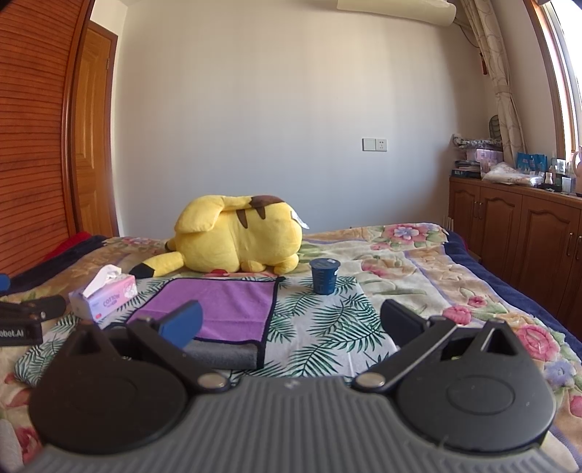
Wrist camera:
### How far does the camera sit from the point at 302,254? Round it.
Somewhere near 0.9 m.

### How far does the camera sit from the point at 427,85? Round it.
Somewhere near 1.5 m.

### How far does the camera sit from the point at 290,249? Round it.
Somewhere near 0.8 m.

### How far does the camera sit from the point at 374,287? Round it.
Somewhere near 0.7 m.

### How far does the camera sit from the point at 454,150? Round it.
Somewhere near 1.6 m.

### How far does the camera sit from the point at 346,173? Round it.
Somewhere near 1.7 m.

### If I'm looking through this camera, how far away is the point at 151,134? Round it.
The depth is 1.7 m.

